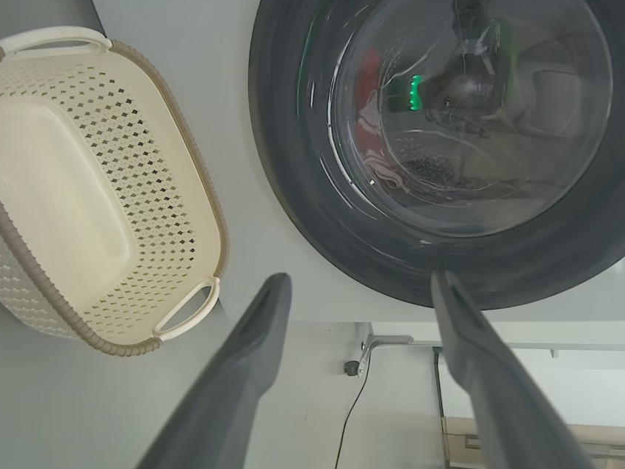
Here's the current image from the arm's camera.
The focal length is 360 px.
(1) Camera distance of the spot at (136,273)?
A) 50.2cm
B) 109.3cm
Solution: A
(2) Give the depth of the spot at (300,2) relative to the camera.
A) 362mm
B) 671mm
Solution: A
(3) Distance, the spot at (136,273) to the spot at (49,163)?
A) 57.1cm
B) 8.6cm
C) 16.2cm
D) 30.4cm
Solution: C
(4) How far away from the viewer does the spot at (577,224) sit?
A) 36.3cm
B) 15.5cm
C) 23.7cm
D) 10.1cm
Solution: A
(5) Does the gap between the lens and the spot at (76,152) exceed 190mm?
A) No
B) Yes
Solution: B
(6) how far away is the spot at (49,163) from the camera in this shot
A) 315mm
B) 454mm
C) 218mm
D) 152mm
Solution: B
